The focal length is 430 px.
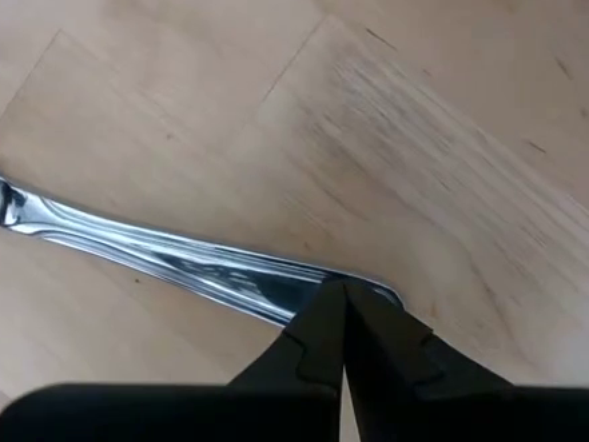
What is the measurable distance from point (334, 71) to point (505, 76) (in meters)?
0.042

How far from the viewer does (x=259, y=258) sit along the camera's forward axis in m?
0.113

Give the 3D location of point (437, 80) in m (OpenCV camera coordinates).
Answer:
(0.036, -0.035, 0.106)

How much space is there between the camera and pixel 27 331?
119 millimetres

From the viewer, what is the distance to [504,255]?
0.109 meters

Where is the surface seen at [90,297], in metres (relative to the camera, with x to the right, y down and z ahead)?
(-0.055, 0.021, 0.117)

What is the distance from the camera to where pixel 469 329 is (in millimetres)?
111

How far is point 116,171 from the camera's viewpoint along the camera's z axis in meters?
0.114

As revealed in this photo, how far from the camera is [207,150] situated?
0.366 ft

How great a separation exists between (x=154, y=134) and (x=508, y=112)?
9.0cm

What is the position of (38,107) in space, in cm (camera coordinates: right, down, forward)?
(-6.7, -3.0, 11.4)

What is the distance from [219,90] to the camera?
0.110m

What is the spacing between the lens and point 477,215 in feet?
0.356

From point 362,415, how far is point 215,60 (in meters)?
0.090

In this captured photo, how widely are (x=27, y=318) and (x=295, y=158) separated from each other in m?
0.085

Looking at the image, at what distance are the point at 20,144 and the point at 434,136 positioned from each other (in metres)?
0.108

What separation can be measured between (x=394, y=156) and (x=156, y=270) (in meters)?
0.069

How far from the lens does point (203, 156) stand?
0.112m
